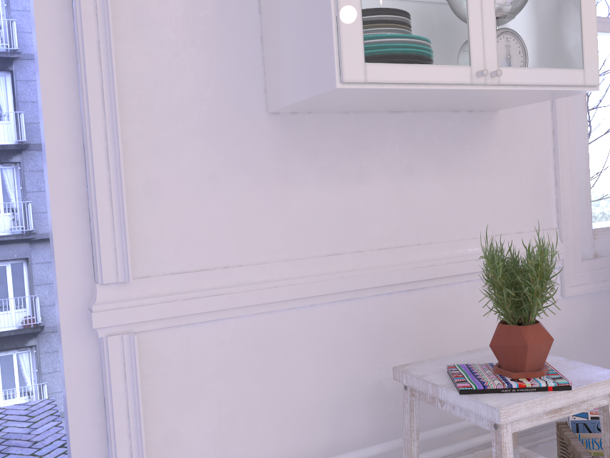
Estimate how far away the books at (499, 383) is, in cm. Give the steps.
Opposite edges: (451, 379), (562, 376)
Real span ≈ 26.6 cm
Span in pixels = √((562 − 451)² + (379 − 376)²) = 111 px
Focal length ≈ 630 px
Distance from the camera = focal length × real span / span in pixels = 630 × 26.6 / 111 = 151.0 cm
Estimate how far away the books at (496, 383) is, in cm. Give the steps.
Opposite edges: (451, 379), (563, 376)
Real span ≈ 26.7 cm
Span in pixels = √((563 − 451)² + (379 − 376)²) = 112 px
Distance from the camera = focal length × real span / span in pixels = 630 × 26.7 / 112 = 150.2 cm
